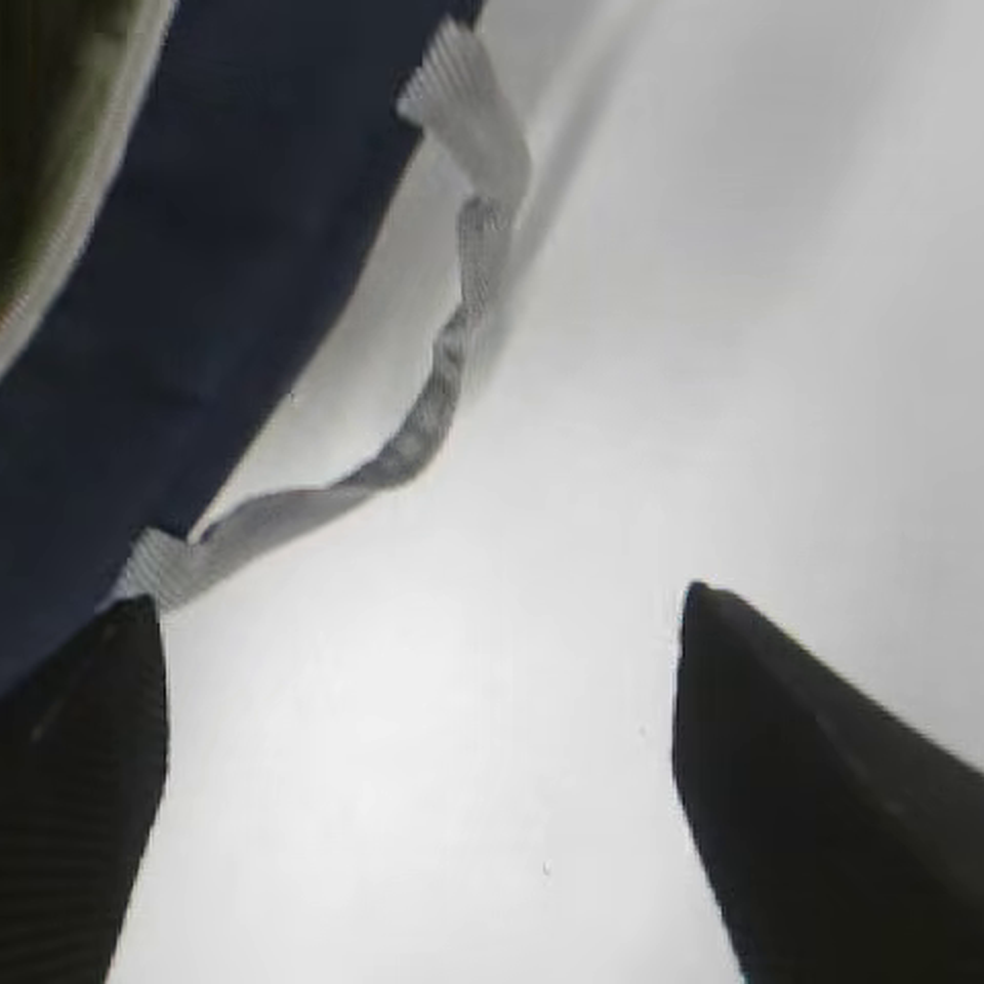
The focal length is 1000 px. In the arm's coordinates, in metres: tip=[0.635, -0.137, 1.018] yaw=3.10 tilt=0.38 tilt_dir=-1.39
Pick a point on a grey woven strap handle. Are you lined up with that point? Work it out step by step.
Grey woven strap handle: pixel (456, 101)
Going straight down, the gripper lands at: (462, 491)
Gap right in the picture ≈ 0.002 m
Gap up in the picture ≈ 0.090 m
Picture right, in the arm's axes = (cos(yaw), sin(yaw)) = (cos(3.10), sin(3.10)) = (-0.999, 0.042)
Picture up, in the arm's axes = (-sin(yaw), cos(yaw)) = (-0.042, -0.999)
Move = gap right · picture right + gap up · picture up = 0.002 · (-0.999, 0.042) + 0.090 · (-0.042, -0.999) = (-0.006, -0.090) m
New position = tip + move = (0.635, -0.137) + (-0.006, -0.090) = (0.629, -0.227) m
Distance to move = √((-0.006)² + (-0.090)²) = 0.090 m
Lined up (within 0.02 m)? 0.090 ≥ 0.02, so no
